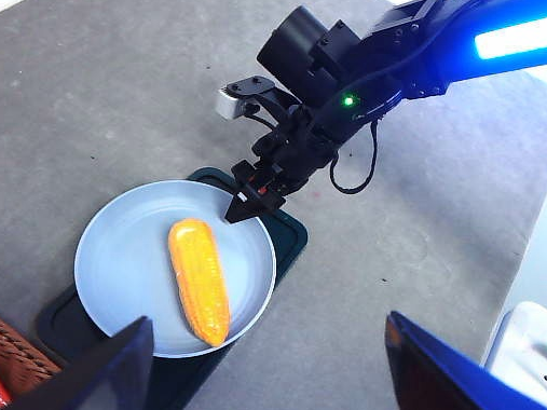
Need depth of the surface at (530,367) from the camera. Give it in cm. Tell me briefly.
The depth is 53.7 centimetres.

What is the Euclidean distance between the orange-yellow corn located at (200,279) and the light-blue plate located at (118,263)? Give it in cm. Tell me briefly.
Somewhere around 10.1 centimetres.

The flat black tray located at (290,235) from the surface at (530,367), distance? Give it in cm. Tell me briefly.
Somewhere around 29.8 centimetres.

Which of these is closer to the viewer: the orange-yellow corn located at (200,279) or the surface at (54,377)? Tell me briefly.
Pretty sure it's the surface at (54,377).

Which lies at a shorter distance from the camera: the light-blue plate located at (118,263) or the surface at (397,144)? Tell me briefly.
Should be the light-blue plate located at (118,263).

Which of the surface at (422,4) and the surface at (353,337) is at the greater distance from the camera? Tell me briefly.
The farther one is the surface at (353,337).

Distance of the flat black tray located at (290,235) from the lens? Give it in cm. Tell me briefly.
Estimated at 58.1 centimetres.

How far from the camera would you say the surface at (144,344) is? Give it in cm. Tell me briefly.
About 11.3 centimetres.

